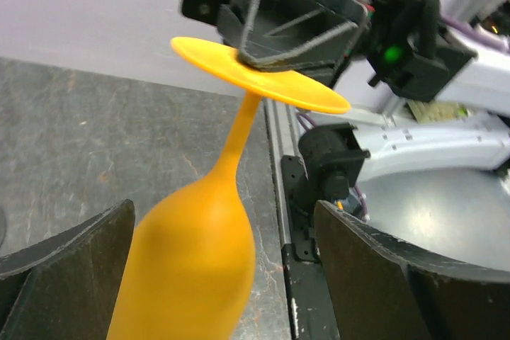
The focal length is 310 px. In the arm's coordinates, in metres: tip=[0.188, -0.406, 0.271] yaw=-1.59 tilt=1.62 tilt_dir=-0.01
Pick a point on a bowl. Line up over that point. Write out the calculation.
Bowl: pixel (190, 262)
Going straight down, the gripper lands at: (225, 209)
Error right in the image: about -0.014 m
Error up in the image: about -0.023 m
Image right, in the arm's axes = (cos(yaw), sin(yaw)) = (cos(-1.59), sin(-1.59)) = (-0.019, -1.000)
Image up, in the arm's axes = (-sin(yaw), cos(yaw)) = (1.000, -0.019)
Move = error right * image right + error up * image up = -0.014 * (-0.019, -1.000) + (-0.023) * (1.000, -0.019) = (-0.023, 0.014) m
New position = tip + move = (0.188, -0.406) + (-0.023, 0.014) = (0.165, -0.392) m
Length of the move = sqrt((-0.023)^2 + 0.014^2) = 0.027 m
Lined up before the move (within 0.02 m)? 0.027 >= 0.02, so no
